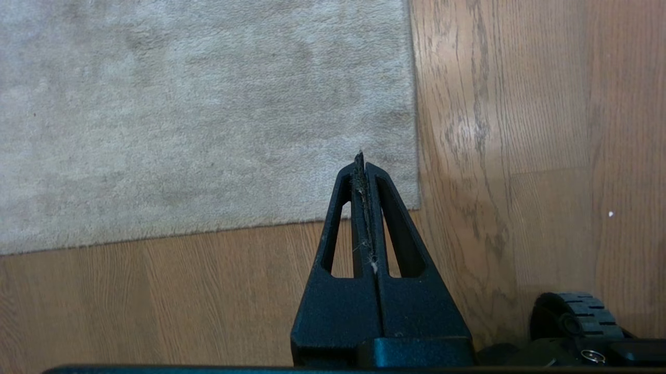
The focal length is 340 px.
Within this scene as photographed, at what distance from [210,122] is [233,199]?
0.133m

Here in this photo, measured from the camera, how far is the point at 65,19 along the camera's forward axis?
54.7 cm

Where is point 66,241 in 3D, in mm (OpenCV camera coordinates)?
(-480, 91, 601)

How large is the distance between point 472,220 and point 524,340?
0.235m

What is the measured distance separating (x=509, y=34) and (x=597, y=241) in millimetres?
375

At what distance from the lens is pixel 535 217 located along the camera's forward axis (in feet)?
1.824

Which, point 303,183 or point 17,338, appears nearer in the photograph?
point 303,183

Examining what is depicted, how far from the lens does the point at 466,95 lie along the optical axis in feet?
1.776

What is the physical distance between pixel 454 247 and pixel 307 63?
0.393 meters

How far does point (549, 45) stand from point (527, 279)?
0.388 m

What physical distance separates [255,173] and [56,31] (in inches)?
15.89

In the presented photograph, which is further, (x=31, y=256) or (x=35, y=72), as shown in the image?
(x=31, y=256)

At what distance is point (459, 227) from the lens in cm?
56.4

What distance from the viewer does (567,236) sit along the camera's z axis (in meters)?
0.556

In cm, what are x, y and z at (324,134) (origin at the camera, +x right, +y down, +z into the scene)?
(-1.2, -9.4, 54.7)

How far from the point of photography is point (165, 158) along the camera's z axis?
1.849ft

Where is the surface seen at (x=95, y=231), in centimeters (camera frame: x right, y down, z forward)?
(-42.0, 7.2, 59.2)

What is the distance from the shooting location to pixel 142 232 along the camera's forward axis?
585mm

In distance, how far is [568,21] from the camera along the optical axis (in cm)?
52.3

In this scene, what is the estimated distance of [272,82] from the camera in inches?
21.43
